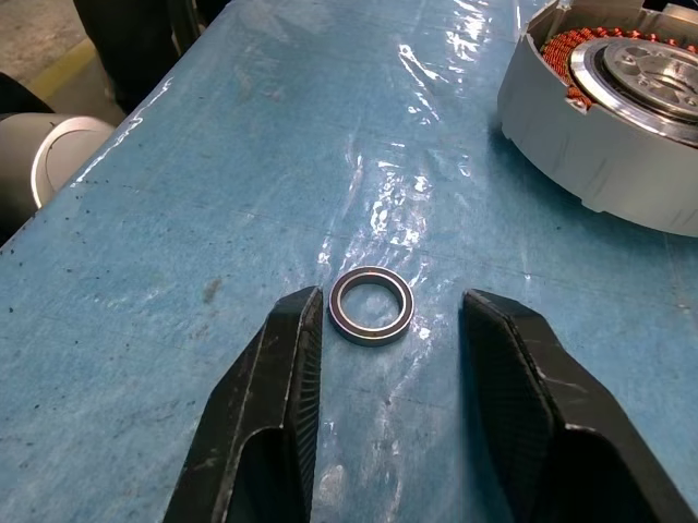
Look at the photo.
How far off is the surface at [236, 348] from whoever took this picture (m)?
0.097 m.
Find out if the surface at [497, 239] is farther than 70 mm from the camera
Yes.
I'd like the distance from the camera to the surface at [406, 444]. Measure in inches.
3.4 in.
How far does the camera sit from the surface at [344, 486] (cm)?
8.2 cm.
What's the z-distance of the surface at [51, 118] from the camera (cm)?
26.4 cm.
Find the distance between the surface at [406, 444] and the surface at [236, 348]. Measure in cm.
4.2 cm.
